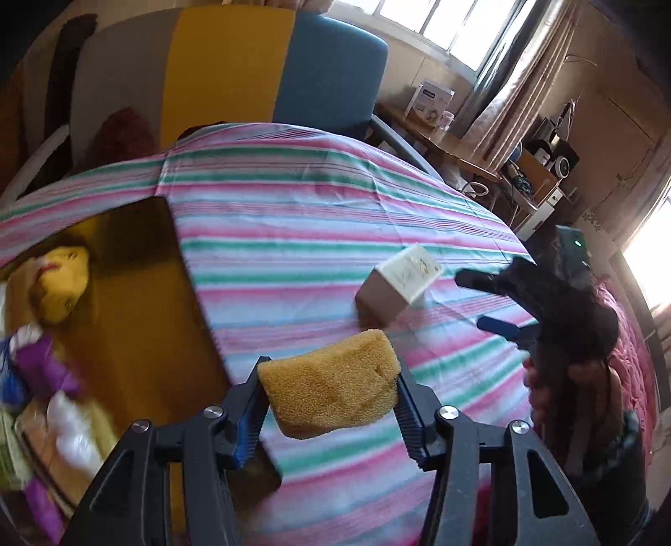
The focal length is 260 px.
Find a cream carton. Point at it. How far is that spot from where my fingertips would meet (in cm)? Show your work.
Where the fingertips would meet: at (329, 360), depth ≈ 13.1 cm
Cream carton: at (403, 286), depth ≈ 25.6 cm
Ahead = object depth - fingertip depth = 25.6 - 13.1 = 12.5 cm
Right of the fingertips ≈ 7.5 cm
Down from the fingertips ≈ -4.2 cm
Straight-line distance = √(ahead² + right² + down²) = √(12.5² + 7.5² + (-4.2)²) = 15.2 cm
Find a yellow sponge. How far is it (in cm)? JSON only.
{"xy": [331, 389], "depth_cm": 8.1}
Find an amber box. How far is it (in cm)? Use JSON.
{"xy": [139, 311], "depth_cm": 19.5}
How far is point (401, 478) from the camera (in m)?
0.18
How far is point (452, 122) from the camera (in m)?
1.22
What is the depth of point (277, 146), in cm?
35.5
